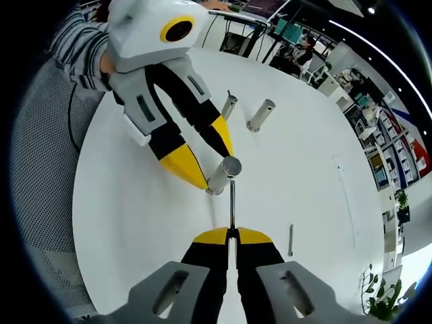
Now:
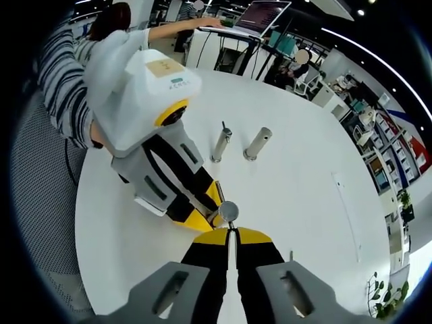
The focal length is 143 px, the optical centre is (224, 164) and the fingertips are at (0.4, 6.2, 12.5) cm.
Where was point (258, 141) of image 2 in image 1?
[261, 111]
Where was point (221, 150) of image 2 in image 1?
[226, 113]
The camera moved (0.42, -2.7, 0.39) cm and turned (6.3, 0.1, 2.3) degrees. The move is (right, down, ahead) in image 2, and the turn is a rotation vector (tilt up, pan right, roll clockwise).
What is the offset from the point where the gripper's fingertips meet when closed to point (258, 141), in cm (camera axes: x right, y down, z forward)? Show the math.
Same point in image 1: (261, 111)
Lens distortion: too large to triangulate
Estimated depth ≈ 21.7 cm
Right of the camera ≈ 5.3 cm
Down from the camera ≈ -3.7 cm
Offset = (right, down, depth) - fingertips = (5.3, -3.7, 21.7) - (0.4, 6.2, 12.5) = (4.9, -9.9, 9.2) cm
Between the fingers? no
